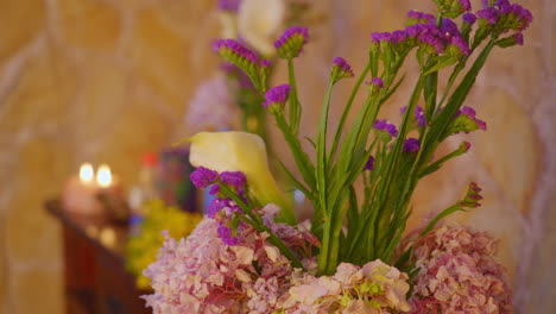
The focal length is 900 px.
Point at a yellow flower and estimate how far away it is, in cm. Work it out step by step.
Pixel: (242, 162)
Edges: (197, 133), (295, 218)
Span in the image = sqrt((295 - 197)**2 + (218 - 133)**2) = 130 px
True span ~ 12.2 cm
Distance from the camera = focal length * true span / span in the image = 900 * 12.2 / 130 = 84.5 cm
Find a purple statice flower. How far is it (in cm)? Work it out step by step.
Pixel: (235, 50)
Edges: (215, 42), (258, 58)
Span in the image = sqrt((258 - 215)**2 + (58 - 42)**2) = 46 px
True span ~ 4.1 cm
Distance from the camera = focal length * true span / span in the image = 900 * 4.1 / 46 = 80.2 cm
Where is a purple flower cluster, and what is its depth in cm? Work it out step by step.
Pixel: (425, 35)
Edges: (372, 33), (466, 42)
Span in the image = sqrt((466 - 372)**2 + (42 - 33)**2) = 94 px
True span ~ 7.7 cm
Distance from the camera = focal length * true span / span in the image = 900 * 7.7 / 94 = 73.7 cm
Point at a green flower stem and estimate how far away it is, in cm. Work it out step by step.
Pixel: (347, 111)
Edges: (329, 158), (367, 63)
Span in the image = sqrt((367 - 329)**2 + (158 - 63)**2) = 102 px
True span ~ 9.4 cm
Distance from the camera = focal length * true span / span in the image = 900 * 9.4 / 102 = 82.9 cm
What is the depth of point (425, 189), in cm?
108.7
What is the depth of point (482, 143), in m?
0.992
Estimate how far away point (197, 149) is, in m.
0.859
